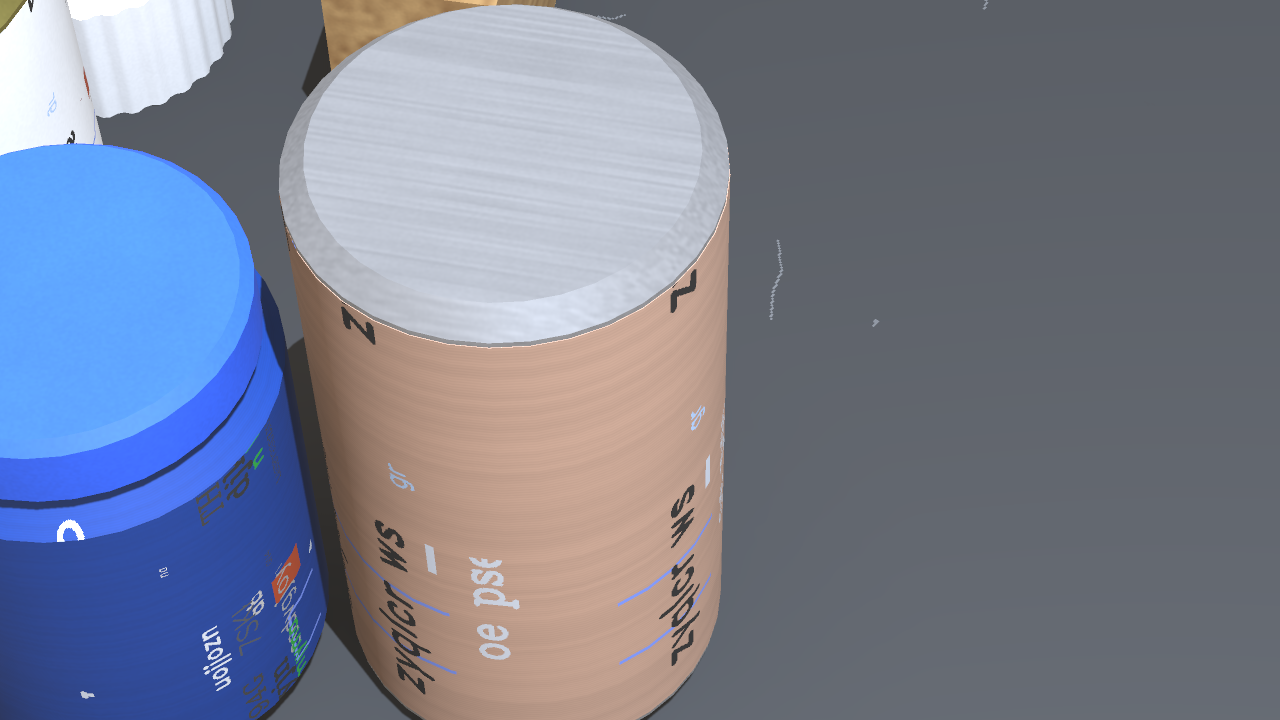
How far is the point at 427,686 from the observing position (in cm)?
46.5

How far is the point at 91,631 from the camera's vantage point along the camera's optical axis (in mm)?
435

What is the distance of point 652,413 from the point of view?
408 mm

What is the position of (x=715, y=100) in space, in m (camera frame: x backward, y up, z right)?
(-0.570, 0.054, 0.016)

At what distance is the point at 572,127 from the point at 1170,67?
0.213 m

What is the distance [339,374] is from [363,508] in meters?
0.034

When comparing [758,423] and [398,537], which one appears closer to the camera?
[398,537]

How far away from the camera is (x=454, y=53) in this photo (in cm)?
41.1

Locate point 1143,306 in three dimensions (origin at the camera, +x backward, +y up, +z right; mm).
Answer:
(-536, 10, 98)

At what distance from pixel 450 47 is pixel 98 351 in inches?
2.74

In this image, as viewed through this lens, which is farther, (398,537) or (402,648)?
(402,648)

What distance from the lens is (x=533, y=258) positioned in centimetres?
38.6

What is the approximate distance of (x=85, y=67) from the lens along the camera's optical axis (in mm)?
558

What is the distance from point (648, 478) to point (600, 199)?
1.97 inches

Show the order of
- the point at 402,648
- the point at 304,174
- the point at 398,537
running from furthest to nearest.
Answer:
the point at 402,648
the point at 398,537
the point at 304,174

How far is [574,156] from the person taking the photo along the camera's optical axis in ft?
1.305

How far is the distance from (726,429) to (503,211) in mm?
136

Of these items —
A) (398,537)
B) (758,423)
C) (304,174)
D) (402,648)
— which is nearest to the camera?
(304,174)

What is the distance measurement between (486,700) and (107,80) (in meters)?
0.173

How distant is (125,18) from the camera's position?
0.550m

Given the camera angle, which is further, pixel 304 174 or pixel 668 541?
pixel 668 541

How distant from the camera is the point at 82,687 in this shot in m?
0.449

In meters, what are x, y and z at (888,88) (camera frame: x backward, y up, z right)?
(-0.572, 0.056, 0.052)
